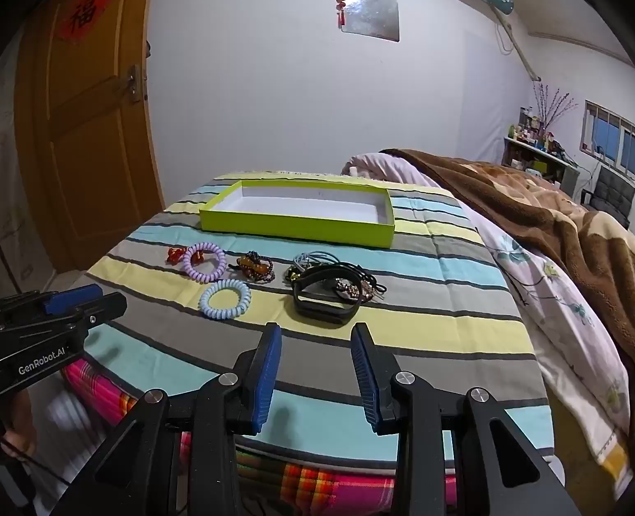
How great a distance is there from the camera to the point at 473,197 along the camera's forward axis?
63.3 centimetres

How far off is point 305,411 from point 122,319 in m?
0.21

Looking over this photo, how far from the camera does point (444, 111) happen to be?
4.811 feet

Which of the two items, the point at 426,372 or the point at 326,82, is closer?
the point at 426,372

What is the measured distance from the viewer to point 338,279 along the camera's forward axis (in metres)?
0.26

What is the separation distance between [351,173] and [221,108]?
880 mm

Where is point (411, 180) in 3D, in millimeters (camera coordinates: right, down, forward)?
(270, -223, 674)

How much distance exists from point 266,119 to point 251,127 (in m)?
0.09

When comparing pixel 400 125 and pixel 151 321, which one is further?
pixel 400 125

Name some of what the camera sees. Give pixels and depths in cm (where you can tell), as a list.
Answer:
- orange door (89,155)
- black wristband (326,297)
- purple coil band (205,262)
- lime-green shallow box (295,229): 33.1 cm
- brown blanket (541,212)
- striped cloth (440,316): 22.6 cm

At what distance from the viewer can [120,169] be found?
86.6 centimetres

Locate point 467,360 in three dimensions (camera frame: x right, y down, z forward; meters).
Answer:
(0.132, 0.088, 0.180)

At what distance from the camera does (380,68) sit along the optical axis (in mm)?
1214

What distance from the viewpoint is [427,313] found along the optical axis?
0.757 ft

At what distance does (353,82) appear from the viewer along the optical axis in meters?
1.24

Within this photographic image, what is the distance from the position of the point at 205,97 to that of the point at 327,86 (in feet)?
2.26

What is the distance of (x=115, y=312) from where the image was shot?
141mm

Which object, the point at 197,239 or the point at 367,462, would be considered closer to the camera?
the point at 367,462
